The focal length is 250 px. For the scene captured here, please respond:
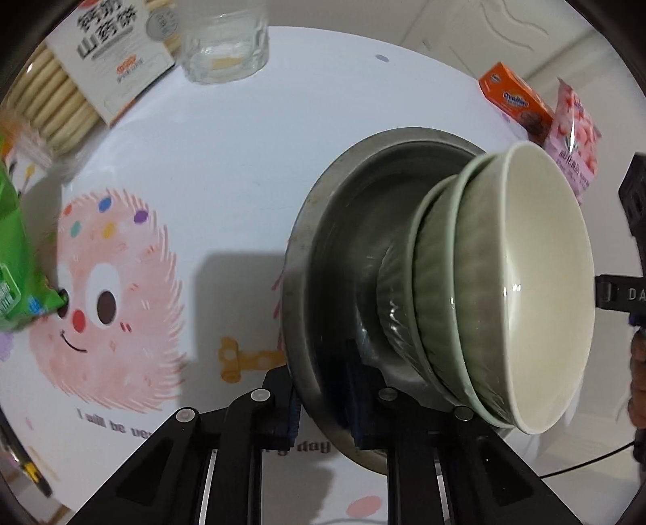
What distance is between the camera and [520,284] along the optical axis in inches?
4.18

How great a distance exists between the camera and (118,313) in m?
0.11

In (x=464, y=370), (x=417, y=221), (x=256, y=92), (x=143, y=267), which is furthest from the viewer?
(x=256, y=92)

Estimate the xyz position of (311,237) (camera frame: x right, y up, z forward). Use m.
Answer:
(-0.004, 0.016, 0.084)

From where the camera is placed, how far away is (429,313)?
73mm

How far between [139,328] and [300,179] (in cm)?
13.2

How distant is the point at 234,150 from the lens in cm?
13.4

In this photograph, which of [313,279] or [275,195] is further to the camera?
[275,195]

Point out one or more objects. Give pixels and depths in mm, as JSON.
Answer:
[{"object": "printed bench", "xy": [226, 162], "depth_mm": 133}]

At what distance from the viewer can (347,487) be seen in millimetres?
129

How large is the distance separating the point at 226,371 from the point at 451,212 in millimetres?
128

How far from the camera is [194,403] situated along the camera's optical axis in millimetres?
116

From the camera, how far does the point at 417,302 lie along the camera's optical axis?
0.265ft

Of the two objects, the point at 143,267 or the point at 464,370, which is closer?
the point at 464,370

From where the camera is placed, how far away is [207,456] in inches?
2.42

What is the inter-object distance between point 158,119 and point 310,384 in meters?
0.20

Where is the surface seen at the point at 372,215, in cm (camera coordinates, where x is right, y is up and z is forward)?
(2.4, 3.4, 12.0)

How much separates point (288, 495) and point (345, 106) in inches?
11.10
